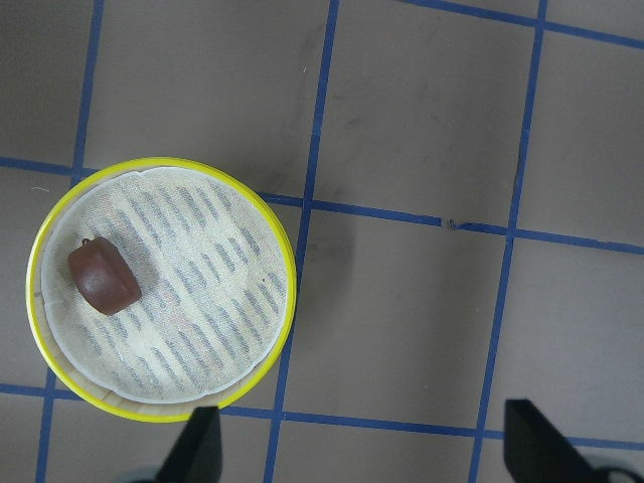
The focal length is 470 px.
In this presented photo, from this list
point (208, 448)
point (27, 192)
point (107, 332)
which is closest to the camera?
point (208, 448)

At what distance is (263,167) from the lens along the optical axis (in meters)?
0.50

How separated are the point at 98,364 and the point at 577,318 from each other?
0.51 metres

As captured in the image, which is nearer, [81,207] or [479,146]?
[81,207]

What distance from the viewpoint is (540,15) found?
0.52m

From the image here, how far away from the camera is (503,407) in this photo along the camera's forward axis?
0.54m

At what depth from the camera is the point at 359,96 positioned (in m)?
0.51

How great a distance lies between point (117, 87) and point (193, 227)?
193mm

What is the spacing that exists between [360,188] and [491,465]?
36.0 centimetres

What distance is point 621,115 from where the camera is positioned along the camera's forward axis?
53.9 centimetres

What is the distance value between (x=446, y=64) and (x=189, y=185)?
1.022 feet

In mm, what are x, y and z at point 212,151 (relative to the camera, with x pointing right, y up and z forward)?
(-123, 93, 498)

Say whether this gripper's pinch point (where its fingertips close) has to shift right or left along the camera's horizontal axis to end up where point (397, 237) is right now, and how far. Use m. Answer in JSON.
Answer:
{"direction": "right", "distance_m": 0.068}

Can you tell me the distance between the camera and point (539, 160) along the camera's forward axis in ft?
1.75

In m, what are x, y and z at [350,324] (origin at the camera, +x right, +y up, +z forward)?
(0.025, -0.097, 0.521)

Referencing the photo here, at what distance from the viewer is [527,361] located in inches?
21.37

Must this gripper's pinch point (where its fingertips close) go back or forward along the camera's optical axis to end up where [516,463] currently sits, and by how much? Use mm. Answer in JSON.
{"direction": "back", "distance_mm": 23}

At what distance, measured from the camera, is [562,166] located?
0.54m

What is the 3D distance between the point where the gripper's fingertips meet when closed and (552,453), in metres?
0.06

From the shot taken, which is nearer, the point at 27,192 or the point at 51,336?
the point at 51,336

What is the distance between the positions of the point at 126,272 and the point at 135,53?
243 mm

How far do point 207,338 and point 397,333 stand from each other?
0.22 metres

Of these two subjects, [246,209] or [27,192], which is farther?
[27,192]

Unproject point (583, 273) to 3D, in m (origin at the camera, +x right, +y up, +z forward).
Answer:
(0.299, -0.041, 0.544)

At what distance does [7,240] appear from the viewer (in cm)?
48.4

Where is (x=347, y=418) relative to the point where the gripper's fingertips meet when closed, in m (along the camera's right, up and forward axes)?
(0.011, -0.143, 0.367)

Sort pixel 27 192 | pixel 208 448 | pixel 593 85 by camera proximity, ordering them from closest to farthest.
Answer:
pixel 208 448 → pixel 27 192 → pixel 593 85
